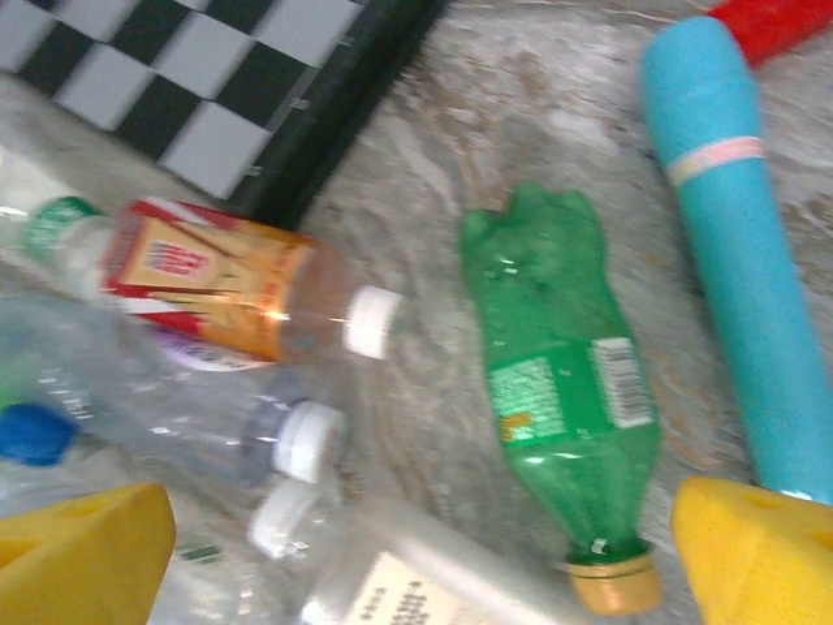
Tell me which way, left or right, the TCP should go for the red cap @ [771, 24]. right
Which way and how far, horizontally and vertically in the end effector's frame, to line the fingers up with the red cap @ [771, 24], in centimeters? right by 16.4 centimeters, up by 9.4 centimeters
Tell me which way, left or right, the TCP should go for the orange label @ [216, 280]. left
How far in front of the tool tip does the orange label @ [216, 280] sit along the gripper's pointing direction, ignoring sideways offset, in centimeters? 12.7 centimeters
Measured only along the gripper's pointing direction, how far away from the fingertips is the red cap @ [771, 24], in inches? 7.9 inches
